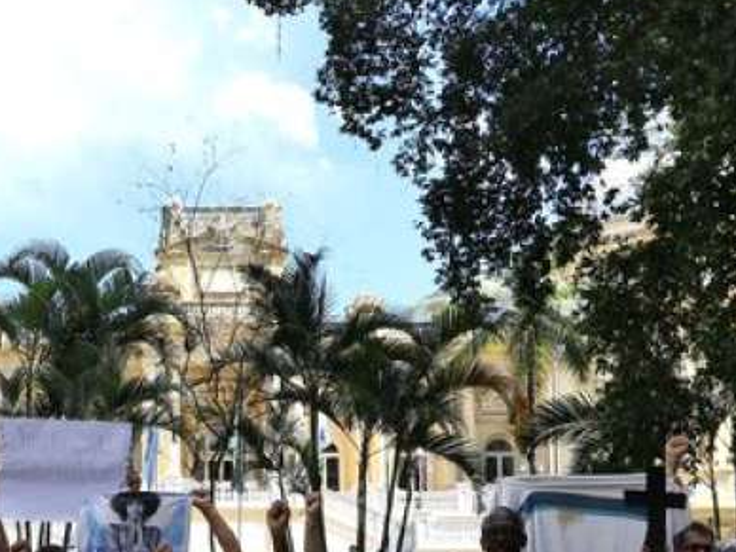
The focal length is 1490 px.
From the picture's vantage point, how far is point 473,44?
13.2 metres

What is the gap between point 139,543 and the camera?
13.2 meters

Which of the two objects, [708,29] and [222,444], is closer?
[708,29]

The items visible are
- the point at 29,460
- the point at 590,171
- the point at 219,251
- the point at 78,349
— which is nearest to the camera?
the point at 29,460

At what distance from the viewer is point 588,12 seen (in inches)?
489

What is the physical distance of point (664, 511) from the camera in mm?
8609

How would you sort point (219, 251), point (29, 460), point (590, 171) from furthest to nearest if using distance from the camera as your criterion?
point (219, 251)
point (590, 171)
point (29, 460)

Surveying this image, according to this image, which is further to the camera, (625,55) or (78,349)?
(78,349)

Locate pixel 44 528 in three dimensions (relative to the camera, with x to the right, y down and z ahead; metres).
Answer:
(-4.11, 3.21, 18.59)

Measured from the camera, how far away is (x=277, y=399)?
24378mm

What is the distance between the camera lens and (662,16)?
1132cm

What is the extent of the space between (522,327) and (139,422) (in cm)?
897

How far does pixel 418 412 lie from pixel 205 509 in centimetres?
1682

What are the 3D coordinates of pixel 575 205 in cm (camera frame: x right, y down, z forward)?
(178, -59, 1340)

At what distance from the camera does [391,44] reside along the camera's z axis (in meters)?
13.7

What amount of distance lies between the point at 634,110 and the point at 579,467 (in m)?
18.3

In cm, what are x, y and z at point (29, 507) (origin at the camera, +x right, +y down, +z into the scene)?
(-242, 165, 1043)

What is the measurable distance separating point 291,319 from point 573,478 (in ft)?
33.1

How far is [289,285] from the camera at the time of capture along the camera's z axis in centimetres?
2333

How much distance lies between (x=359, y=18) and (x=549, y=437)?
54.0 feet

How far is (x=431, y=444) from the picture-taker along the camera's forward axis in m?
23.7

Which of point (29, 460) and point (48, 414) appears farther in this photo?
point (48, 414)

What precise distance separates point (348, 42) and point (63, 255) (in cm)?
1268
